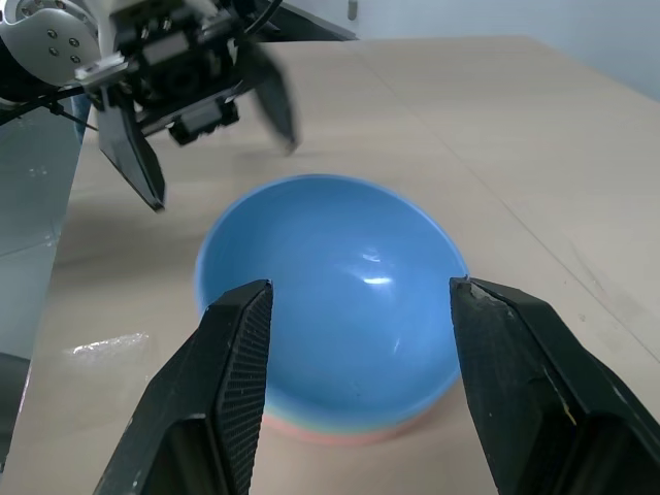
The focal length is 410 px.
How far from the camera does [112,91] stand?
0.182 m

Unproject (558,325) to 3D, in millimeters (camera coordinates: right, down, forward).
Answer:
(40, 13, 70)

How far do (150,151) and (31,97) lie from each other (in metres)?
0.159

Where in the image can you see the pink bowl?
(339, 439)

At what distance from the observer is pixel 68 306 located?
0.281 m

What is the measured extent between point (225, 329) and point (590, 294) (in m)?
0.342

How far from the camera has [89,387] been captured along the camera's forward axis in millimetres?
242

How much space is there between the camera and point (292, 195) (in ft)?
0.825

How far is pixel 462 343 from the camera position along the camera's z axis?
0.095 meters

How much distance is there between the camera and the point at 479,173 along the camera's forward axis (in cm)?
43.3

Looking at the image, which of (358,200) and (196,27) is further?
(358,200)

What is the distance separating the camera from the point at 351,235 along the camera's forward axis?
0.872 ft

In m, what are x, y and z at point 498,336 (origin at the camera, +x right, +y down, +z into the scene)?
(0.032, 0.017, 0.075)

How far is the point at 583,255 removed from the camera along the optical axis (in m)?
0.346

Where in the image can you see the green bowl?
(357,424)

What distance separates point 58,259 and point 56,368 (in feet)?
0.319

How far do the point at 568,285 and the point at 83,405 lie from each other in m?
0.357

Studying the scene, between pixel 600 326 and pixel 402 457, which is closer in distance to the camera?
pixel 402 457

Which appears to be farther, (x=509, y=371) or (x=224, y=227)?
(x=224, y=227)
